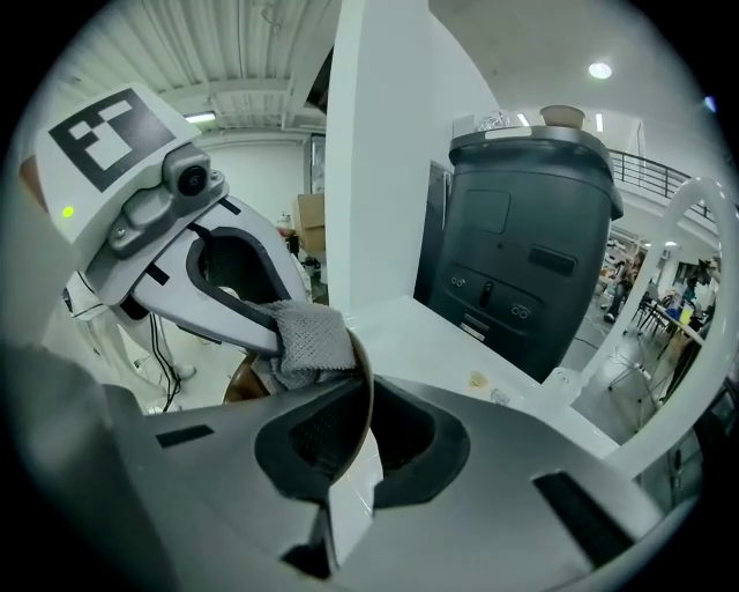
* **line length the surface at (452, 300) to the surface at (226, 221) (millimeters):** 672
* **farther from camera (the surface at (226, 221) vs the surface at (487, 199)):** surface at (487, 199)
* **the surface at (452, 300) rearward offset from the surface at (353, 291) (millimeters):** 155
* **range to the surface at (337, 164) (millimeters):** 387
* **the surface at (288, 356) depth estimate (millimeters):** 87
